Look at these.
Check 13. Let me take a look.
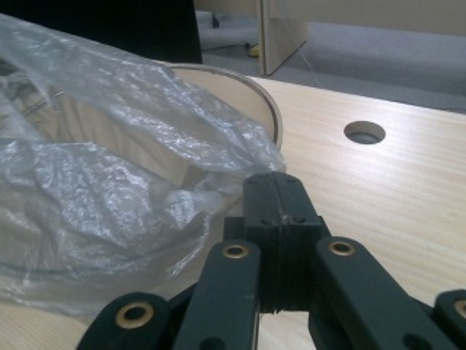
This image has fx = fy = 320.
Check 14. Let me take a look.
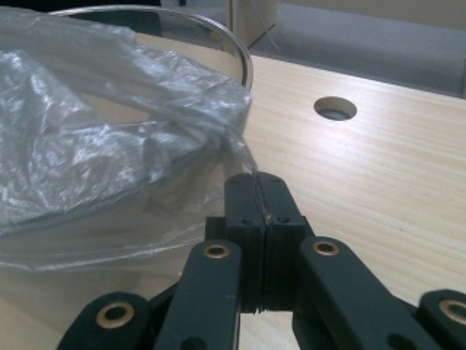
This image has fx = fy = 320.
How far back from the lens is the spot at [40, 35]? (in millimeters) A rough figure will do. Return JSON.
{"answer_mm": 163}
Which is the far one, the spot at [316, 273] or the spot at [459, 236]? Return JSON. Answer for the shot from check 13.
{"answer": "spot at [459, 236]"}
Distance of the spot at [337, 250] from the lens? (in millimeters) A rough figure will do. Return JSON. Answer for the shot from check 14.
{"answer_mm": 73}
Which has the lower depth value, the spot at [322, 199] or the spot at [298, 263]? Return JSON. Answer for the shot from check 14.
{"answer": "spot at [298, 263]"}
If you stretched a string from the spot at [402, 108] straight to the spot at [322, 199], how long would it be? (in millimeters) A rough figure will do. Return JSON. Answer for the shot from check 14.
{"answer_mm": 182}
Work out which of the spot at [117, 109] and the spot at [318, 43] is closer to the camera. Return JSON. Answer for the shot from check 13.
{"answer": "spot at [117, 109]"}
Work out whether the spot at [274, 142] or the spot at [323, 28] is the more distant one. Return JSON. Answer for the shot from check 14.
{"answer": "spot at [323, 28]"}
